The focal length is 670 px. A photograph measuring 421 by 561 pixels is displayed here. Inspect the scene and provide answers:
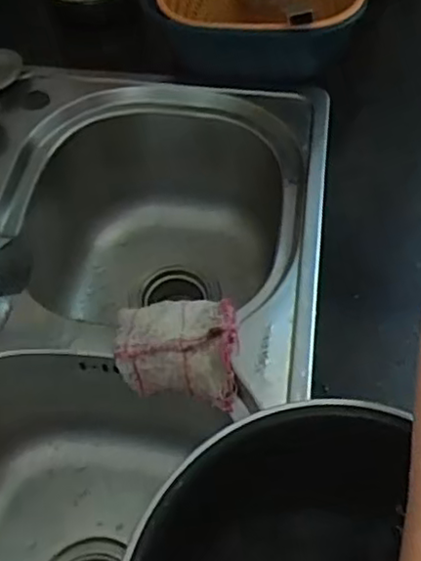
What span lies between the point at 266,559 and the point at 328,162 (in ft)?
1.271

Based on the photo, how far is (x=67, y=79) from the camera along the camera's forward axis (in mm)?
739

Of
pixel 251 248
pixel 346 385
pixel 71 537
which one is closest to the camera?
pixel 346 385

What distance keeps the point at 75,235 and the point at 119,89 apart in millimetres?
199

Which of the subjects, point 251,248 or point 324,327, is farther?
point 251,248

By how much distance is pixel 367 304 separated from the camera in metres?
0.584

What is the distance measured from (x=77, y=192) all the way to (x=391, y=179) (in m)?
0.370

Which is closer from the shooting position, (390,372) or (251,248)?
(390,372)

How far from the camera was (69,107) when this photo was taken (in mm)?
700

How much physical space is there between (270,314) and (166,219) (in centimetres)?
29.3

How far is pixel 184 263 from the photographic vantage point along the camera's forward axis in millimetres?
824

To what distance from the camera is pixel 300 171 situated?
683 mm

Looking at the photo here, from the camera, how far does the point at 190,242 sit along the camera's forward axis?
2.718ft

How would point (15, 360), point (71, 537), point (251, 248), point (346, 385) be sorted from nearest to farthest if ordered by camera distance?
1. point (346, 385)
2. point (15, 360)
3. point (71, 537)
4. point (251, 248)

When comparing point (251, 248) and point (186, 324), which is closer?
point (186, 324)

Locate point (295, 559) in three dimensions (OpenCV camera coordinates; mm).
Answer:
(58, 186, 450)

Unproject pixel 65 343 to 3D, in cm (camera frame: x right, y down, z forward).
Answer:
(-12.2, 5.4, 59.2)

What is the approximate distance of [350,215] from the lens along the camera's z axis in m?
0.634

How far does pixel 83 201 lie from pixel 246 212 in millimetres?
197

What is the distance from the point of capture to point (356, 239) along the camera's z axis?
62.2 cm

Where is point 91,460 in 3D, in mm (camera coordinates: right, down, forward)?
(-119, 184, 705)

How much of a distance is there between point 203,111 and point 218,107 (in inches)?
0.69

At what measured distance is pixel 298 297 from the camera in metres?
0.591
